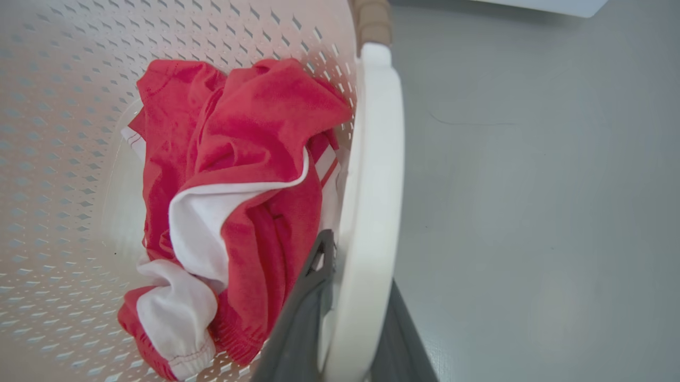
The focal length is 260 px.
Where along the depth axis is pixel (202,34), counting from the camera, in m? The depth is 0.173 m.
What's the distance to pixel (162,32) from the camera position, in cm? About 17.7 cm from the camera.
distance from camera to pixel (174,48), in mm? About 186 mm.
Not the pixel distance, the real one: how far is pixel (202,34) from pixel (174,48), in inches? My estimate is 1.2 in.
